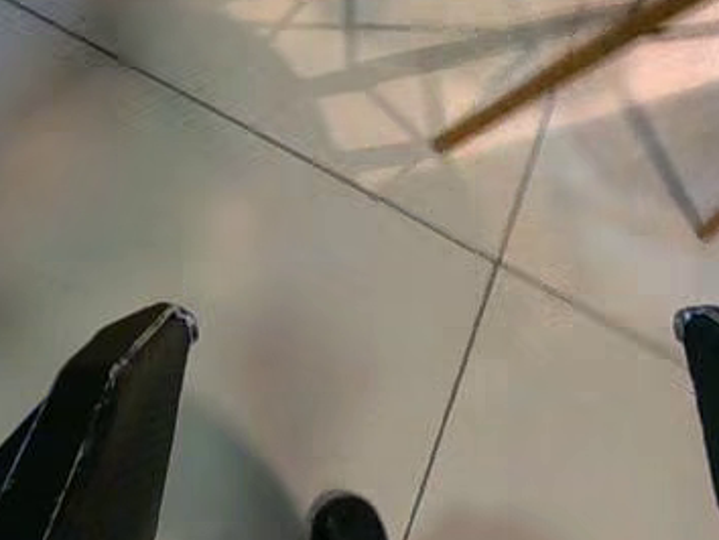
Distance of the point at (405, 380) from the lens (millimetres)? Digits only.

840

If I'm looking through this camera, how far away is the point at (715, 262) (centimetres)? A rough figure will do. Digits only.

105

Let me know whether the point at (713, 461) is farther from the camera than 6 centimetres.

Yep

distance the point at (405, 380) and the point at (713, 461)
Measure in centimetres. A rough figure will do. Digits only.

74

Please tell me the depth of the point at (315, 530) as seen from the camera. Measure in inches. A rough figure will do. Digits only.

29

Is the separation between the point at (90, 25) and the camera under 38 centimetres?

Nope

